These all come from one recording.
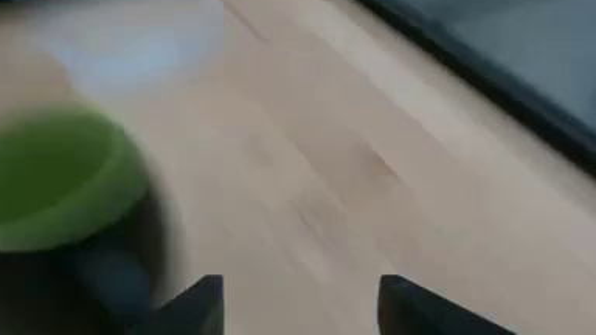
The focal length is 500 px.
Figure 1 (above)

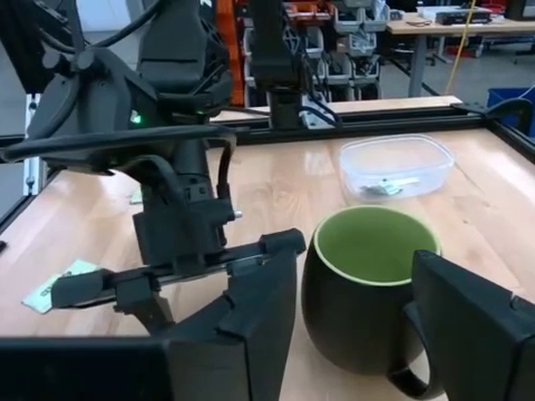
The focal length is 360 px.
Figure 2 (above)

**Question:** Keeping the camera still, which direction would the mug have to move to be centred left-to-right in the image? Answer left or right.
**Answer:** Left

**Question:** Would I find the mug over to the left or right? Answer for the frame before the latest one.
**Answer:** Left

